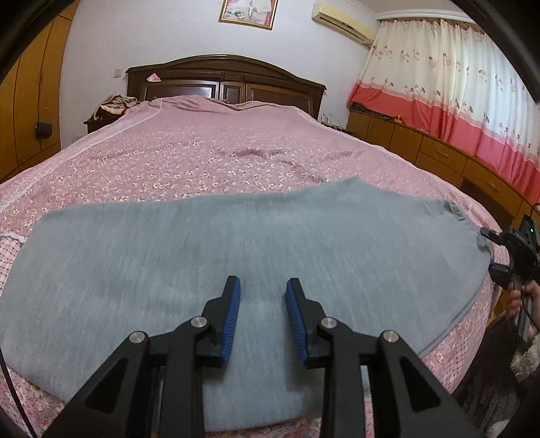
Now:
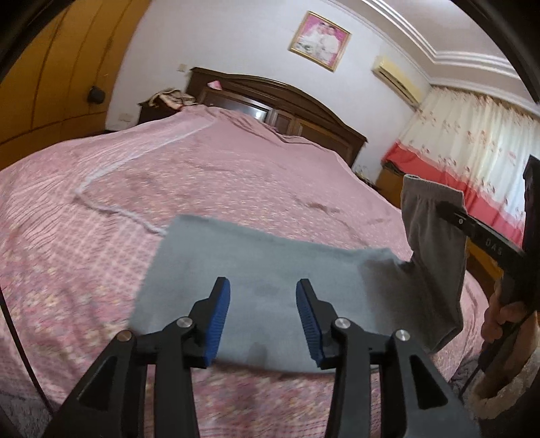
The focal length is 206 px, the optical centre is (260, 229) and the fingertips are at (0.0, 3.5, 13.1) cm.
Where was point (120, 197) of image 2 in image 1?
[15, 220]
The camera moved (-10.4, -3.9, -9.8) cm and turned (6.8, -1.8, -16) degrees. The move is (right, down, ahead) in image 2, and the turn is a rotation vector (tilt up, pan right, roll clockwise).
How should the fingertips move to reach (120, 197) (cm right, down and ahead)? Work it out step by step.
Match in image 1: (15, 220)
Lens distortion: too large to triangulate
Depth ≈ 21.3 cm
Right of the camera ≈ -17.6 cm
Down from the camera ≈ -4.1 cm
Offset = (right, down, depth) − fingertips = (-17.6, -4.1, 21.3) − (0.0, 3.5, 13.1) = (-17.6, -7.6, 8.2) cm
Between the fingers? no
